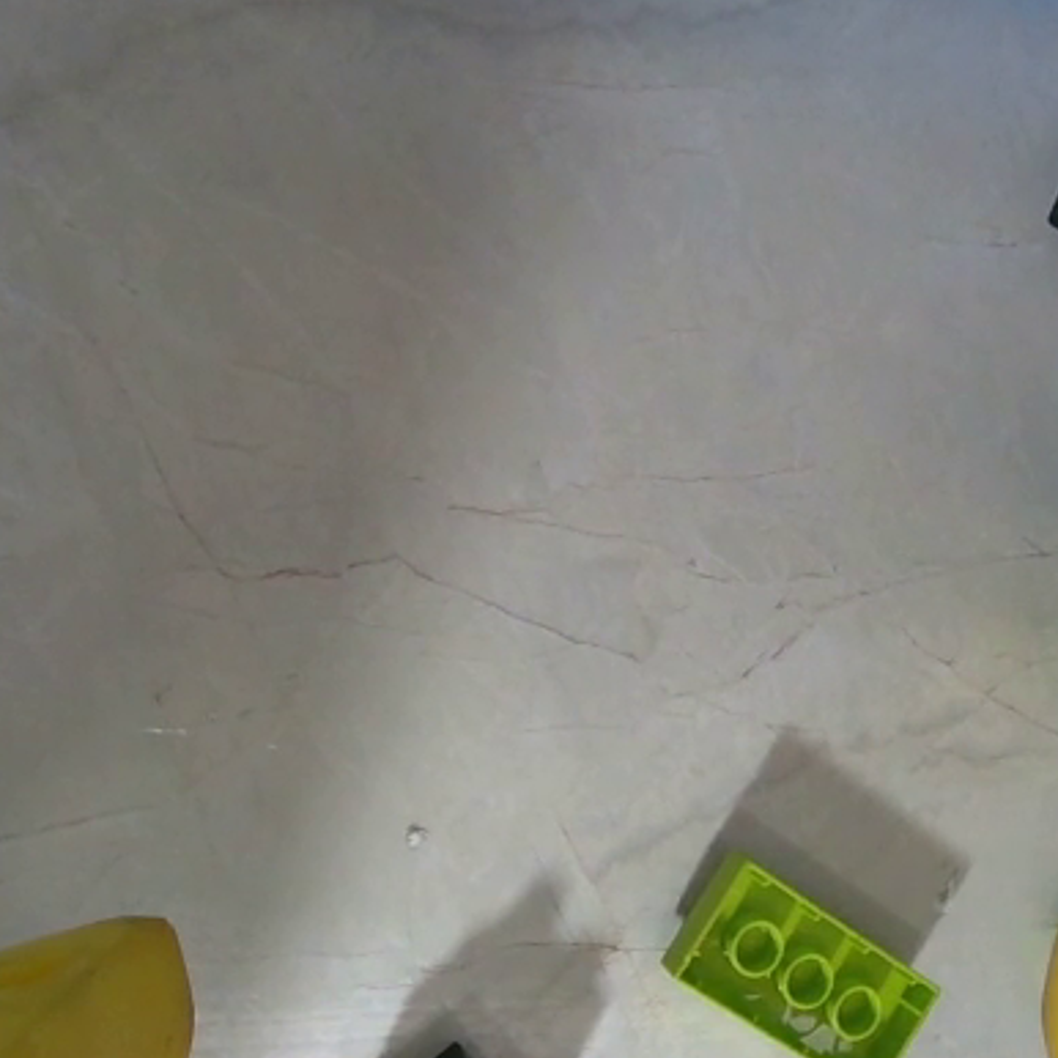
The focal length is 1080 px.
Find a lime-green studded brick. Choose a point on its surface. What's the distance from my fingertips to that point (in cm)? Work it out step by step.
Where the fingertips would meet: at (615, 978), depth ≈ 9.3 cm
Lime-green studded brick: at (760, 949), depth ≈ 25.0 cm
Forward = object depth - fingertip depth = 25.0 - 9.3 = 15.7 cm
Right of the fingertips ≈ 3.5 cm
Down from the fingertips ≈ 5.3 cm
Distance = √(forward² + right² + down²) = √(15.7² + 3.5² + 5.3²) = 16.9 cm
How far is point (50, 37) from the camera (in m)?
0.210
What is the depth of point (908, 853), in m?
0.271
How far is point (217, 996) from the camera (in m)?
0.223
